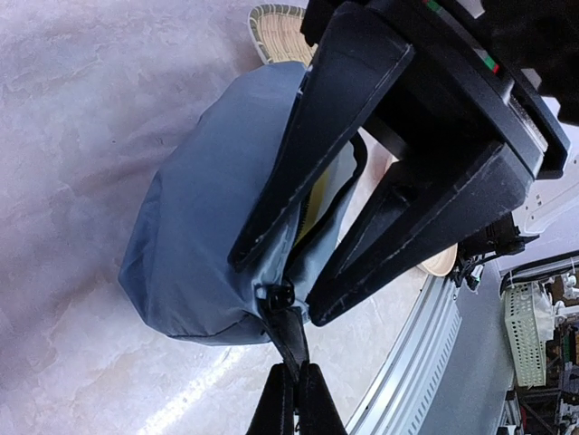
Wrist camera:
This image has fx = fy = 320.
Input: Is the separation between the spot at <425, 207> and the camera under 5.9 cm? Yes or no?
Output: No.
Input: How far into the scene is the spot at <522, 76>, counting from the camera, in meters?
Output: 0.066 m.
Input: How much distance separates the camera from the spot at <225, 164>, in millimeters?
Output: 112 mm.
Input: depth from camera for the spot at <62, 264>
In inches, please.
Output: 6.1 in.
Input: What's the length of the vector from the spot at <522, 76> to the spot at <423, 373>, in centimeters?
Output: 39.6 cm.
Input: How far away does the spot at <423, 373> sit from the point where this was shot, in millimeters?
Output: 360 mm.
